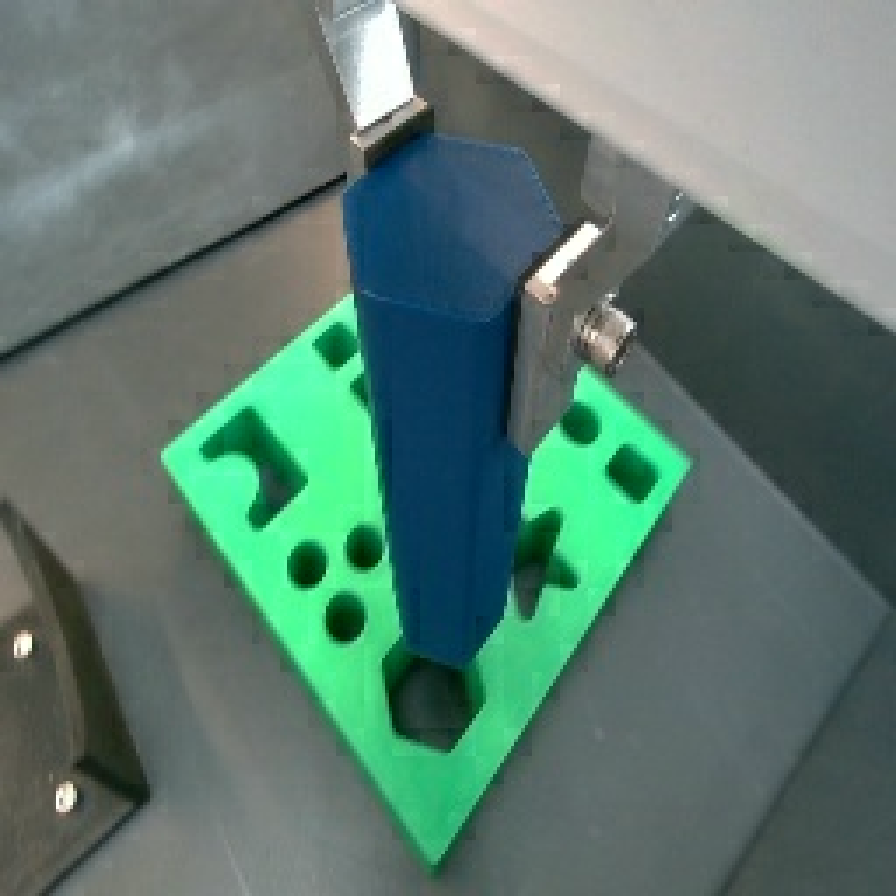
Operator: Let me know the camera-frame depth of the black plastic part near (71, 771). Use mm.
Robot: Roughly 286 mm from the viewpoint.
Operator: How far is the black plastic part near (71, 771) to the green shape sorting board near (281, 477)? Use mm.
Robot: About 165 mm apart.
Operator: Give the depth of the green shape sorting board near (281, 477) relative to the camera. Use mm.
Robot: About 365 mm from the camera.
